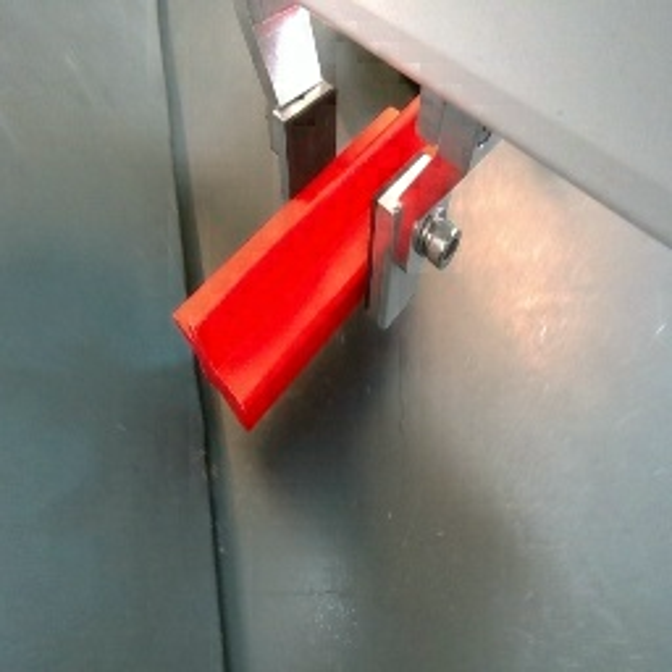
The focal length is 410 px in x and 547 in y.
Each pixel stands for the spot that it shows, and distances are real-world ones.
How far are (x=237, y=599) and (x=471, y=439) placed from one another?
8.6 cm

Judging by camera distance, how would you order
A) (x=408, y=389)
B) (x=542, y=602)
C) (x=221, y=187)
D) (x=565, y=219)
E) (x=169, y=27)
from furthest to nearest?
(x=169, y=27)
(x=221, y=187)
(x=565, y=219)
(x=408, y=389)
(x=542, y=602)

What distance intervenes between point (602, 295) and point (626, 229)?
0.034 m

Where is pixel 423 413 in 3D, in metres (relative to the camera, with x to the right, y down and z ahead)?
(0.034, 0.021, 0.147)

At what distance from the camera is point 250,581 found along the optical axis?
0.127 meters

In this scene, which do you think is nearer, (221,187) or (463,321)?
(463,321)

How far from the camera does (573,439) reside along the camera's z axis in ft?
0.456

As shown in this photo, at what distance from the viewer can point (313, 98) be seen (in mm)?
146

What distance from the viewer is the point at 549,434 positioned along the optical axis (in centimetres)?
14.0

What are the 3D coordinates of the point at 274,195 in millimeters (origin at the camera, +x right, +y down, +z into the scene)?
(-27, -53, 204)

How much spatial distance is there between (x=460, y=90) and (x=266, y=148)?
0.547ft

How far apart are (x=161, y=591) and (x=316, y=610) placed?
0.146 ft

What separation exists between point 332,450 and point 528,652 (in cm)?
7.2

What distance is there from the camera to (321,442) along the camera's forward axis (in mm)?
145

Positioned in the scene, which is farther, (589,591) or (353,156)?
(353,156)

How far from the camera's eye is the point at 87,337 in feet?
0.418

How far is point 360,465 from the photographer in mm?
140

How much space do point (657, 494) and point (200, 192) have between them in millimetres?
210

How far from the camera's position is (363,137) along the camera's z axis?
0.515 feet

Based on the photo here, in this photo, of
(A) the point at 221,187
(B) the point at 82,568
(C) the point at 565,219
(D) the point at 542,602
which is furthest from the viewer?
(A) the point at 221,187

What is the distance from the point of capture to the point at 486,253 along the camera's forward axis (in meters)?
0.178

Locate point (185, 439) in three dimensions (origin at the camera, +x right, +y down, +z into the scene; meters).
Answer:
(-0.047, 0.025, 0.133)

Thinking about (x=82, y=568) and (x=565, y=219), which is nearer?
(x=82, y=568)
